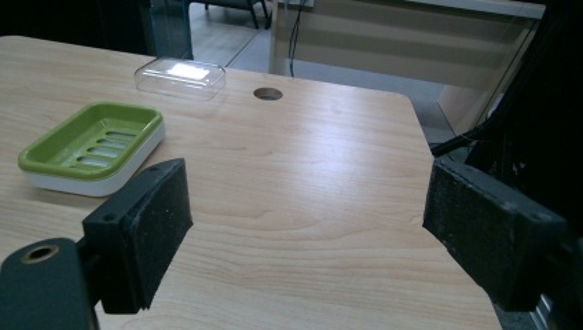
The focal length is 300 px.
Seen from the camera, of the green soap dish at pixel (90, 143) and the spot at pixel (338, 275) the further one is the green soap dish at pixel (90, 143).
The real-world distance between the spot at pixel (355, 131) and the green soap dish at pixel (90, 143) is approximately 13 inches.
The spot at pixel (338, 275) and the spot at pixel (132, 15) sit about 57 inches from each other.
As the crow flies, the spot at pixel (543, 179) to the spot at pixel (95, 26) is 67 inches.
From the viewpoint of this photo, the spot at pixel (543, 179) is 37 inches away.
Between the spot at pixel (132, 15) and the spot at pixel (355, 131), the one closer to the camera is the spot at pixel (355, 131).
